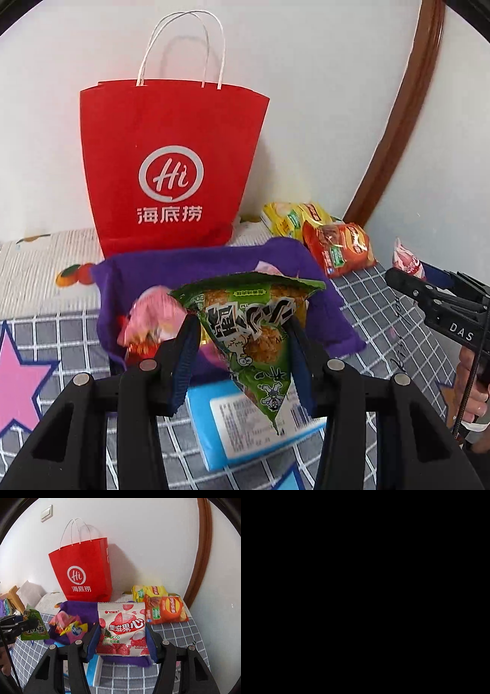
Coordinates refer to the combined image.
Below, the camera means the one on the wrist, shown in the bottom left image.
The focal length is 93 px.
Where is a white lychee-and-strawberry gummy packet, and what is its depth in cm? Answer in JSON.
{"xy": [122, 626], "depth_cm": 10.7}
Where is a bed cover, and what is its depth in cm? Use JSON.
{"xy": [173, 641], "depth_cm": 26.6}
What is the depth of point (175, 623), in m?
0.319
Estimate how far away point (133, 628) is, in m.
0.104
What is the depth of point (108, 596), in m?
0.394
